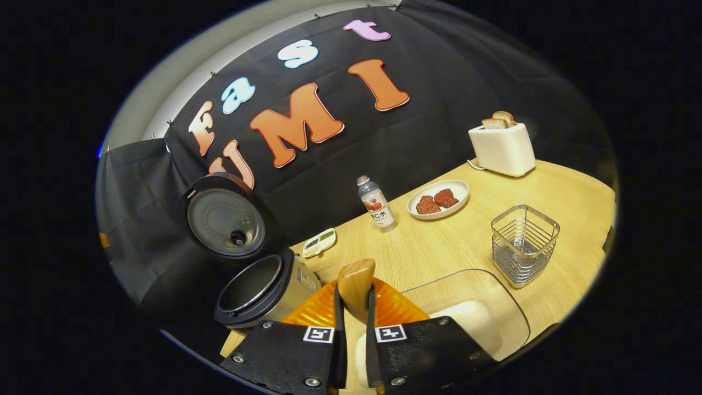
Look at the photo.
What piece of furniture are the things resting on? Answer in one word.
Table
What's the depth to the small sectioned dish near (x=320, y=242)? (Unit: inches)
26.7
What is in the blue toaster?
The toaster is white; it holds bread.
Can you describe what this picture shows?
A gripper holds a wooden object over a table with a toaster, a bottle, a plate of food, a wire basket and an open rice cooker, with large letters on a black backdrop behind.
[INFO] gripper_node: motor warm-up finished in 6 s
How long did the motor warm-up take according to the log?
The motor warm-up took 6 s.
